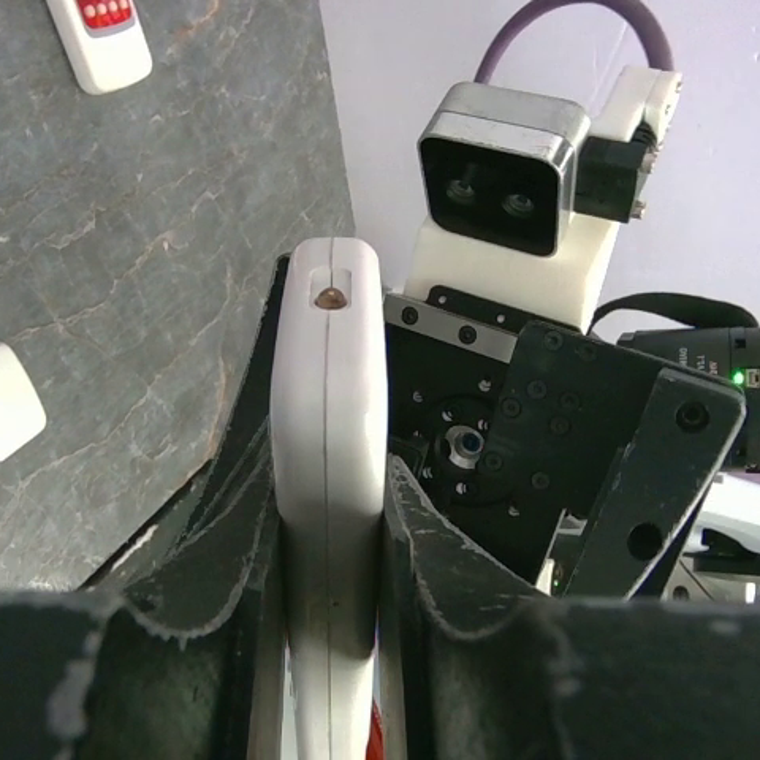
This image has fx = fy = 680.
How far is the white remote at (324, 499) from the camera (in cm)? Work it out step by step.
True size: about 1.7 cm
Edges: (274, 497), (382, 503)
Size in the image = sqrt((382 - 274)^2 + (503 - 497)^2) = 108 px
Depth = focal length * true size / size in the image = 680 * 1.7 / 108 = 10.7 cm
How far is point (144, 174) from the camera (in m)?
0.421
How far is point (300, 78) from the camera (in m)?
0.601
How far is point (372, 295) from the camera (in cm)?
11.4
